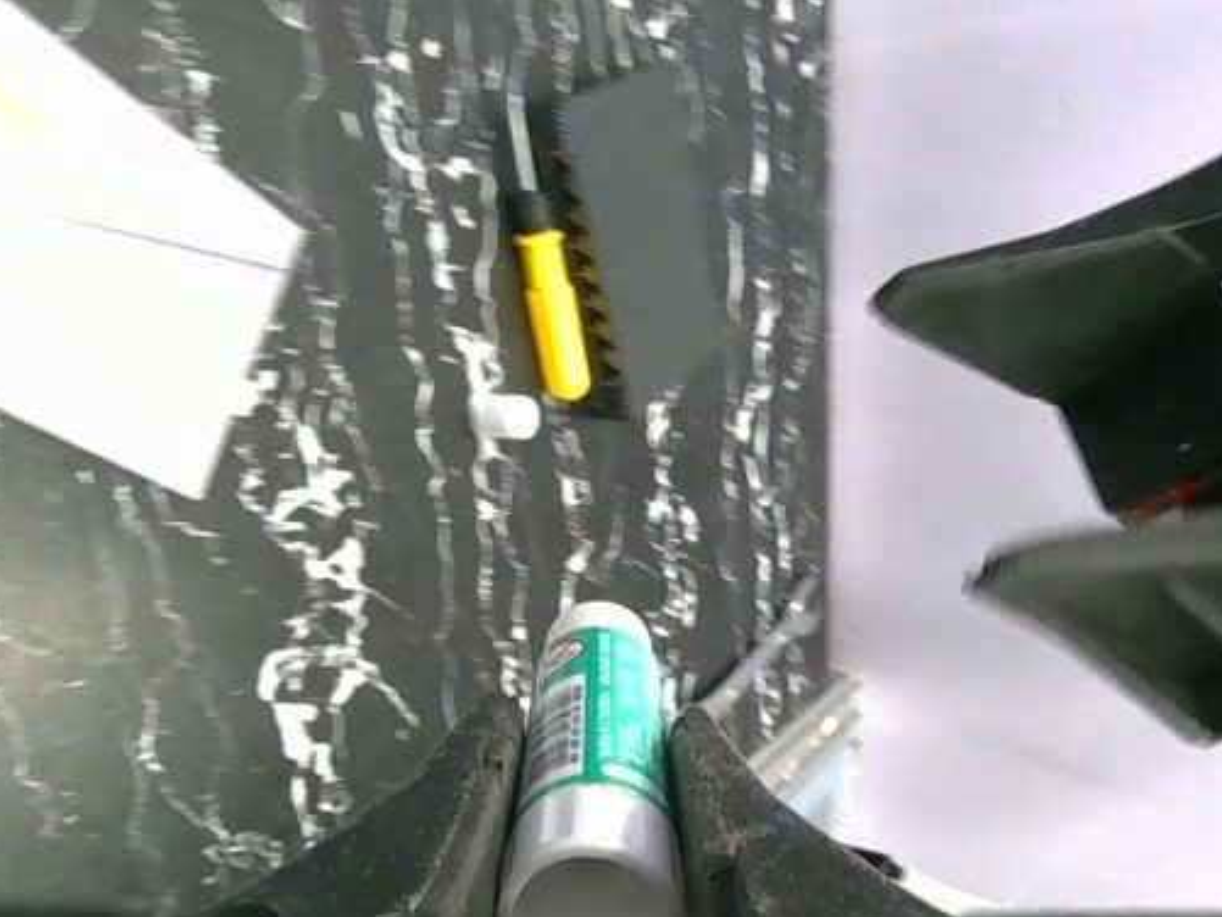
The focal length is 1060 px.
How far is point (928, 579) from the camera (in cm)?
84.9
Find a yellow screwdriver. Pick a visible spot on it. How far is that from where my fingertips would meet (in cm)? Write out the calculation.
Where the fingertips would meet: pixel (593, 716), depth ≈ 14.9 cm
Yellow screwdriver: pixel (554, 301), depth ≈ 50.2 cm
Forward = object depth - fingertip depth = 50.2 - 14.9 = 35.3 cm
Right of the fingertips ≈ -2.4 cm
Down from the fingertips ≈ -15.6 cm
Distance = √(forward² + right² + down²) = √(35.3² + (-2.4)² + (-15.6)²) = 38.7 cm
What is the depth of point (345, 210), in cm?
41.4
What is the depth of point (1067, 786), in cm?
84.6
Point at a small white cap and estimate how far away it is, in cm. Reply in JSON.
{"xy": [503, 410], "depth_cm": 48.2}
